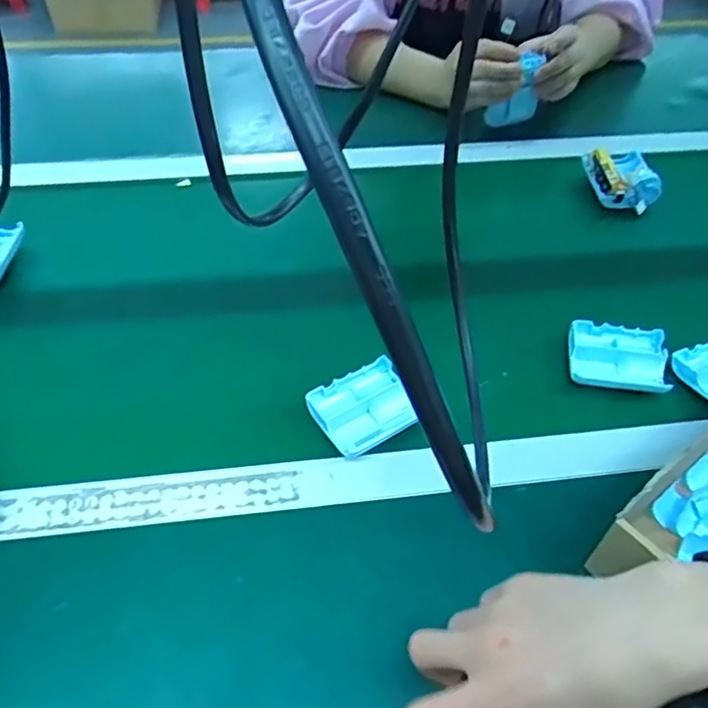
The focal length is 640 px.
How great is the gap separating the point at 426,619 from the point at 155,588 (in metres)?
0.19

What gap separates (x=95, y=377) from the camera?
0.66 meters

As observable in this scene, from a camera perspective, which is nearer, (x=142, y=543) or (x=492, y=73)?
(x=142, y=543)

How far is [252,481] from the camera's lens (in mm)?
476

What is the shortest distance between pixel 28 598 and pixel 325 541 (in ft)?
0.65

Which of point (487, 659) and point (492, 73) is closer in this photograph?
point (487, 659)

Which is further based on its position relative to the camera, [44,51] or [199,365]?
[44,51]

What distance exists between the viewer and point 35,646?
0.39 metres

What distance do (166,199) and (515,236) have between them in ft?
1.62

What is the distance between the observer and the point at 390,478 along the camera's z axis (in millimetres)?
475

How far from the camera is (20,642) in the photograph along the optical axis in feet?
1.27

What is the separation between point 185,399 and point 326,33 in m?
0.50

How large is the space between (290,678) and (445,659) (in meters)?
0.13

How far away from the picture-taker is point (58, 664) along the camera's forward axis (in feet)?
1.26

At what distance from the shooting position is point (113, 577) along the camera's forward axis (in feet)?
1.39

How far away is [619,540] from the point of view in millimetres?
386

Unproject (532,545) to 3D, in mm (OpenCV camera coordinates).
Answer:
(128, 137, 446)

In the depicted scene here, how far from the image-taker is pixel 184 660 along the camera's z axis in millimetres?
407

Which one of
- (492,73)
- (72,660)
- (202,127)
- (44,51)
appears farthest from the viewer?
(44,51)

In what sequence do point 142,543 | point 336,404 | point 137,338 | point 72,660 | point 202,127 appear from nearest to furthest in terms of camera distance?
point 202,127
point 72,660
point 142,543
point 336,404
point 137,338

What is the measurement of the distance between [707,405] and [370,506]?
0.30 meters

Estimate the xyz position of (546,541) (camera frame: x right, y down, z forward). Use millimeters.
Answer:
(138, 135, 447)

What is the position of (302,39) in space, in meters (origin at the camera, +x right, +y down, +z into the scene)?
(-0.065, -0.398, 0.849)
